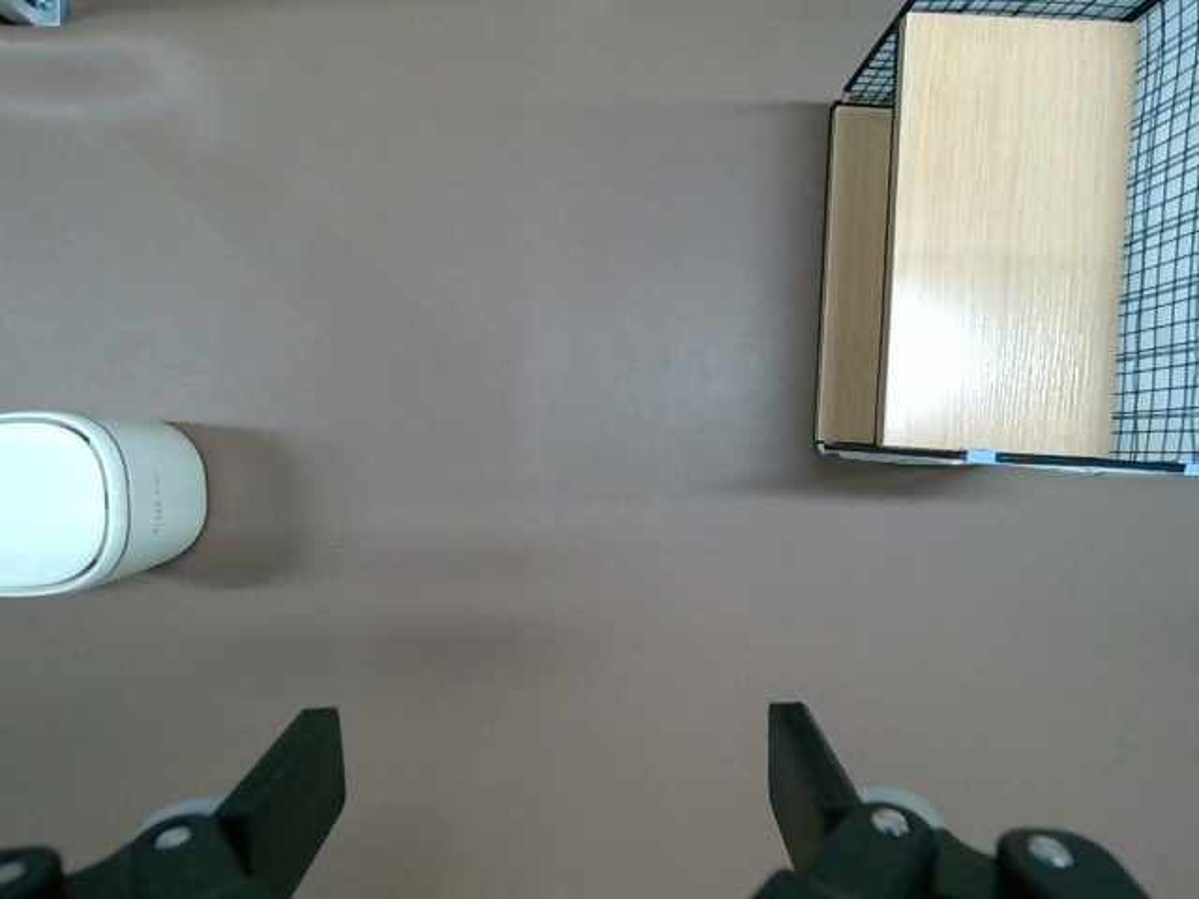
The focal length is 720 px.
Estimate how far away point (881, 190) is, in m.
0.601
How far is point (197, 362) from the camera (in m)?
0.629
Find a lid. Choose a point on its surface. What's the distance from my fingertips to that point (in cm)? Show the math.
Where the fingertips would meet: pixel (562, 698), depth ~ 15.5 cm
Lid: pixel (51, 476), depth ~ 49.7 cm
Ahead = object depth - fingertip depth = 49.7 - 15.5 = 34.2 cm
Right of the fingertips ~ -37.7 cm
Down from the fingertips ~ -3.5 cm
Straight-line distance = sqrt(ahead**2 + right**2 + down**2) = sqrt(34.2**2 + (-37.7)**2 + (-3.5)**2) = 51.0 cm
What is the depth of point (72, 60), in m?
0.621
